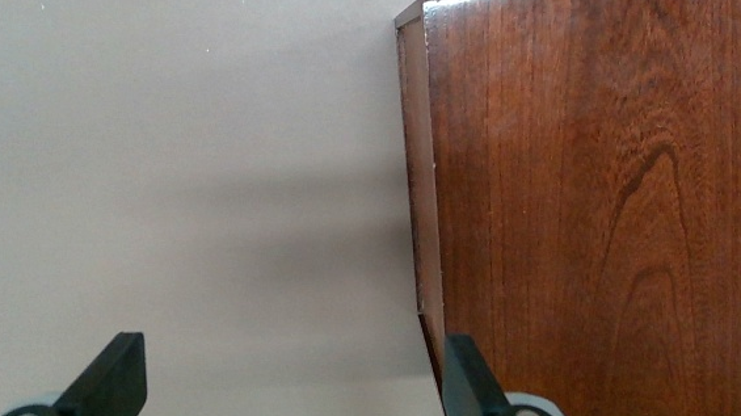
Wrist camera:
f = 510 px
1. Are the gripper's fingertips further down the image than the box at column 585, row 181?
Yes.
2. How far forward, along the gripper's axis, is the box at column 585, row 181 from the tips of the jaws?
Around 19.0 cm.
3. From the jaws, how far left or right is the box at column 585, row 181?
19.0 cm to the right.
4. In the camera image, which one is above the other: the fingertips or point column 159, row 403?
The fingertips.
